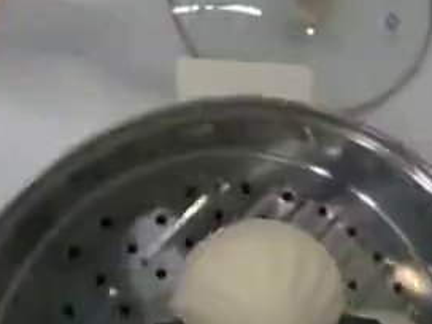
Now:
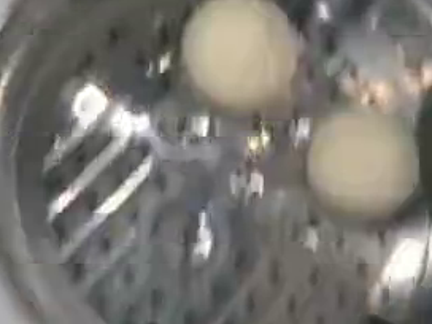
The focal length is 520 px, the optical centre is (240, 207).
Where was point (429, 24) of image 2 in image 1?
out of view
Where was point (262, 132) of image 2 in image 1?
out of view
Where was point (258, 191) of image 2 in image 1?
out of view
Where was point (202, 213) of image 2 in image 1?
out of view
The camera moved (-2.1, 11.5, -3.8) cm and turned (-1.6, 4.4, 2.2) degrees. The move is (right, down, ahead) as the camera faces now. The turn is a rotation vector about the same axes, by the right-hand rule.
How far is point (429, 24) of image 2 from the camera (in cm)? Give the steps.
Match in image 1: out of view, so can't triangulate
Depth ~ 32.0 cm
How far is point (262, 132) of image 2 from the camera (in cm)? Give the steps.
Match in image 1: out of view, so can't triangulate
Depth ~ 35.0 cm
